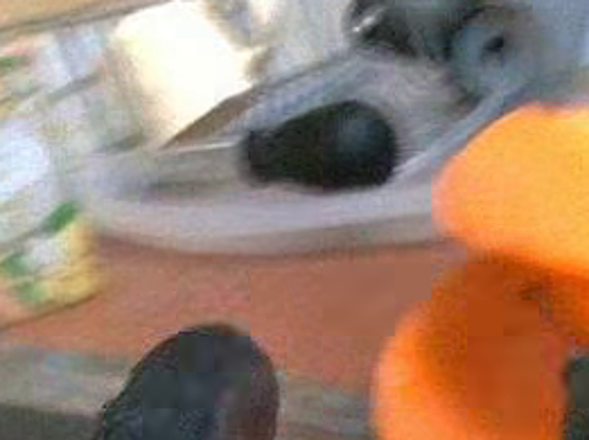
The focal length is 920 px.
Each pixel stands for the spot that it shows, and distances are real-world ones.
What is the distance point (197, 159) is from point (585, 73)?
0.303 meters

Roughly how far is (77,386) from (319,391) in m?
0.100

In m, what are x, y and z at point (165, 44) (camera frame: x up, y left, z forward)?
(0.097, 0.072, 0.526)

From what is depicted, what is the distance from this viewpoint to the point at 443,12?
0.642 meters

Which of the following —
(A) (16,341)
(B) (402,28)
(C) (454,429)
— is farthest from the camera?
(B) (402,28)

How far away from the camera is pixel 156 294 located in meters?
0.423

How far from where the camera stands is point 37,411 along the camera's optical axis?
0.331m

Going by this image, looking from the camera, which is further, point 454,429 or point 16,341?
point 16,341

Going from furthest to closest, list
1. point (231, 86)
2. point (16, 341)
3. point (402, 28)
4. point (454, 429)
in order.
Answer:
1. point (402, 28)
2. point (231, 86)
3. point (16, 341)
4. point (454, 429)

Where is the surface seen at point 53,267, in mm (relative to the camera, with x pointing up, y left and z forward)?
(-22, 109, 419)

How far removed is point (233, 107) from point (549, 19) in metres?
0.243

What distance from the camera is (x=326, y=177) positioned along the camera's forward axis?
422mm

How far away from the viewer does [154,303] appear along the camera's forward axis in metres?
0.411

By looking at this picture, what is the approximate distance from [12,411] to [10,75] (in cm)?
14.9

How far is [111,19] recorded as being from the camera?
637 millimetres

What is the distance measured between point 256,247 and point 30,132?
0.113 metres

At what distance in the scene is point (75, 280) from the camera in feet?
1.394

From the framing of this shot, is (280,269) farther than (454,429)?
Yes

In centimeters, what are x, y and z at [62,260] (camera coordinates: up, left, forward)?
(-1.9, 10.5, 42.1)

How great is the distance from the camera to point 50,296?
1.375 feet

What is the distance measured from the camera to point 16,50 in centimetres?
40.7

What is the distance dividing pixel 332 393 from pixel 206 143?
0.906 ft
